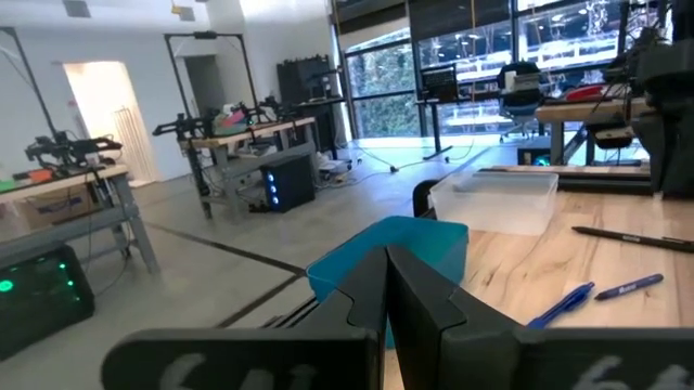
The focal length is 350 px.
Measured from the fingertips, the blue pen at (x=577, y=297) is 0.360 metres away.
